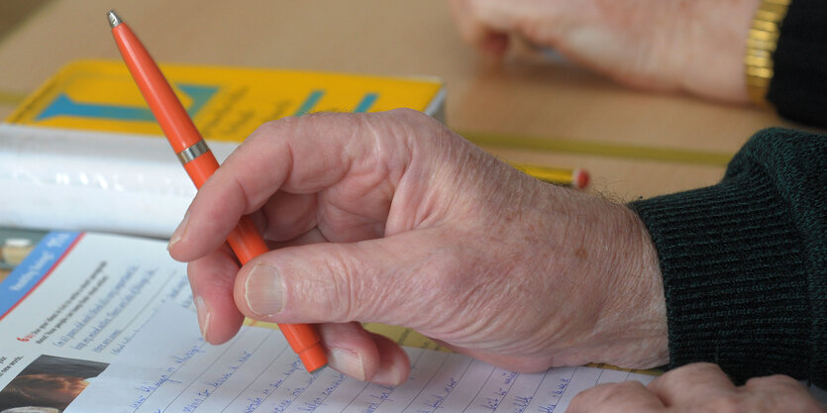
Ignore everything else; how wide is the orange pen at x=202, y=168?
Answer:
9 mm
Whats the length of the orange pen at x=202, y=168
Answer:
135 mm
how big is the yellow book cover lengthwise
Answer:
195 mm
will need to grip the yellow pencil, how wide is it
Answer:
7 mm
